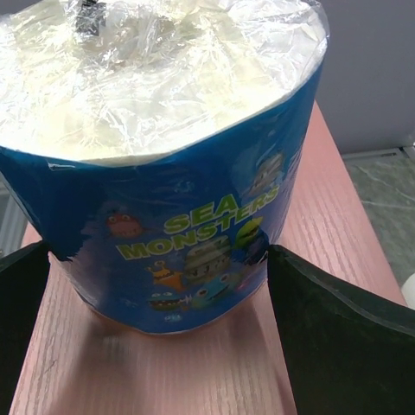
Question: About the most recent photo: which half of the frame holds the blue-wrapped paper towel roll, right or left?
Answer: left

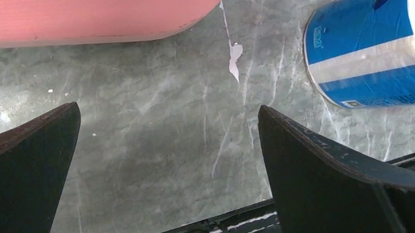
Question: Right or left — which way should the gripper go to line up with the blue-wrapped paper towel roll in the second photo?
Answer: right

